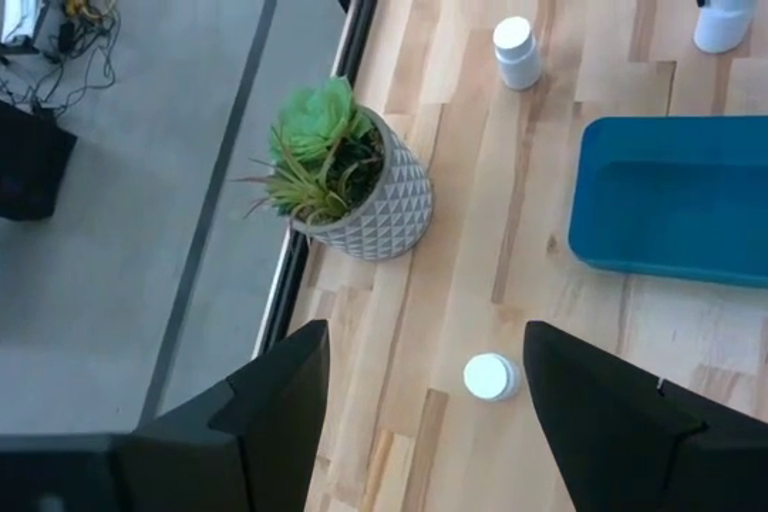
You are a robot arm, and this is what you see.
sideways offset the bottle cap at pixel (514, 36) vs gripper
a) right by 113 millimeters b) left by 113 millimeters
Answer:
a) right by 113 millimeters
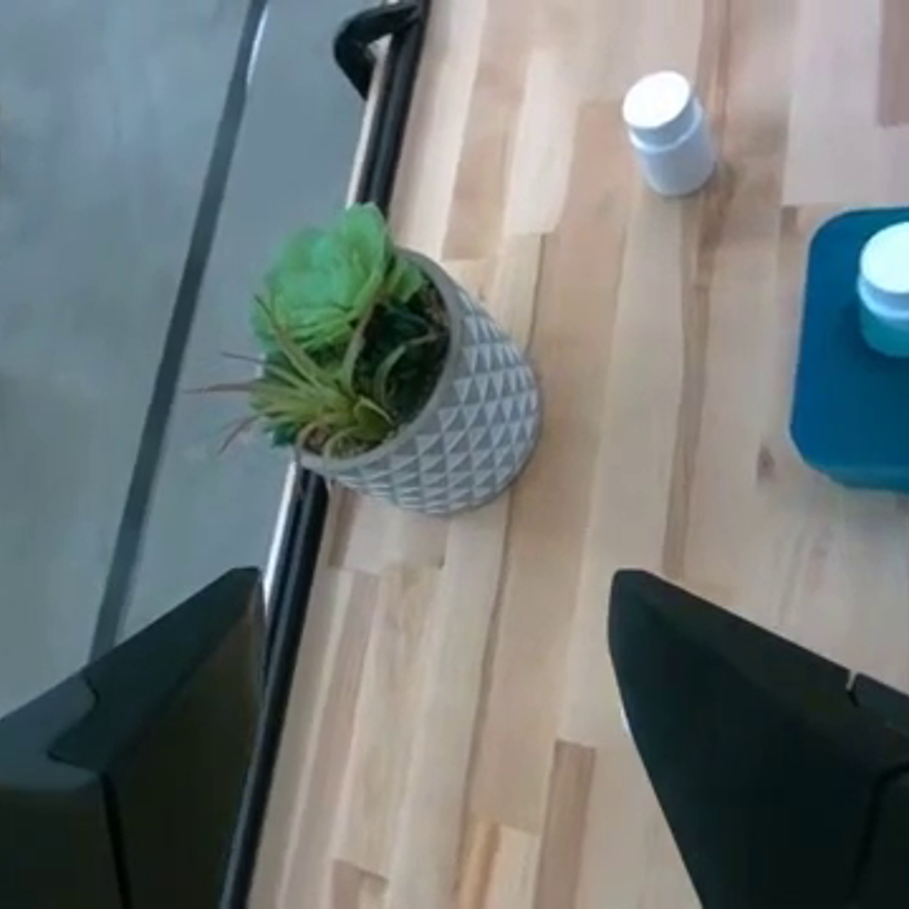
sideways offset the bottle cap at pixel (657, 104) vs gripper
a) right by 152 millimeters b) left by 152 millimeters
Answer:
a) right by 152 millimeters
